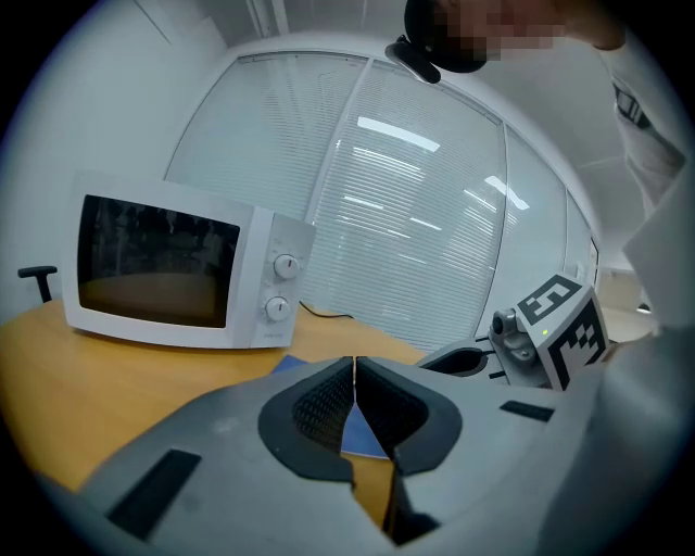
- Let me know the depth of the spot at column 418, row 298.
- 77.6 cm
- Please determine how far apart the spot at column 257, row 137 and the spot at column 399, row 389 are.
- 112.1 cm
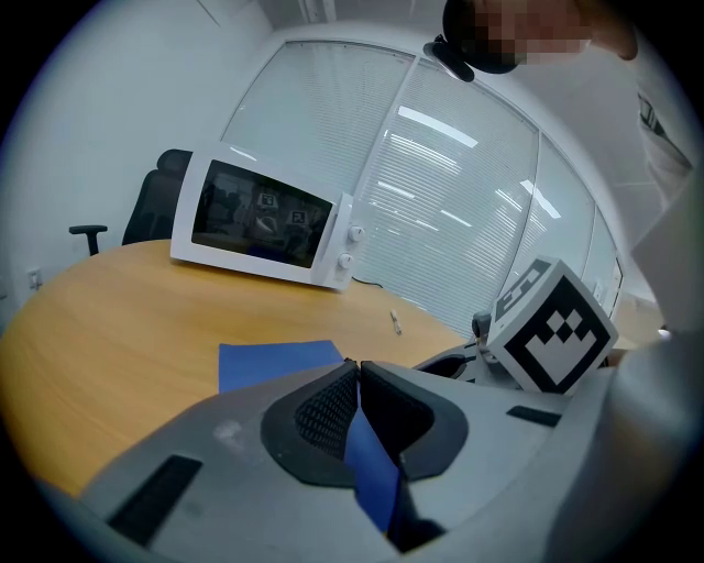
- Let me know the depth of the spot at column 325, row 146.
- 78.7 cm
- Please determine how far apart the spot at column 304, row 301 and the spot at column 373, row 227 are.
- 65.8 cm
